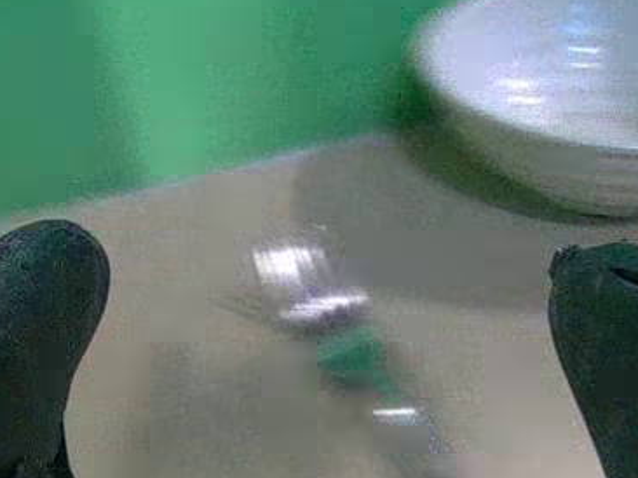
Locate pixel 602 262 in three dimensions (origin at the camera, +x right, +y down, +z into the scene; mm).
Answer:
(36, 3, 93)

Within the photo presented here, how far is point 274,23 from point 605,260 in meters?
0.261

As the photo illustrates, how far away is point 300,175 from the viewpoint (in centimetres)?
36.8

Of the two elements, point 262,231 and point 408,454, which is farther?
point 262,231

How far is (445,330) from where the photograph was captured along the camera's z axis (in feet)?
0.937

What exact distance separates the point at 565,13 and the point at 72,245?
32.2 centimetres

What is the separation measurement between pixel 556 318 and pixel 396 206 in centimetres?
24.6

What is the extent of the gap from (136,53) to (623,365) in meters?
0.278

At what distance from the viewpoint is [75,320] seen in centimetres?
9.0

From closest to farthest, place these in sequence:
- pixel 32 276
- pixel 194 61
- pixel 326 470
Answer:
pixel 32 276, pixel 326 470, pixel 194 61

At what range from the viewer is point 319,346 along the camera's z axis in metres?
0.285

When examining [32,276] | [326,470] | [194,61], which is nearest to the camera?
[32,276]

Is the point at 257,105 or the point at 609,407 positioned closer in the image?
the point at 609,407

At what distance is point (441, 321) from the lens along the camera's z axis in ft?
0.952

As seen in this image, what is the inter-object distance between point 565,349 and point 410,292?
0.202 metres

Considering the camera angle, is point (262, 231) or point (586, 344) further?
point (262, 231)

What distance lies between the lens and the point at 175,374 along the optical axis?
0.278m

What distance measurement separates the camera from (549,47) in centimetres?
35.3

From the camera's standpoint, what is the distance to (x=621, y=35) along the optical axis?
351 millimetres

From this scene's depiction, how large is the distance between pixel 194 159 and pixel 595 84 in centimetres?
20.3

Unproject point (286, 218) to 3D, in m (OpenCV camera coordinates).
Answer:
(-0.016, -0.010, 0.348)

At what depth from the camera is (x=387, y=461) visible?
243mm

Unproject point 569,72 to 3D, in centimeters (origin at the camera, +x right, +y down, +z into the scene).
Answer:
(12.3, -8.2, 35.5)
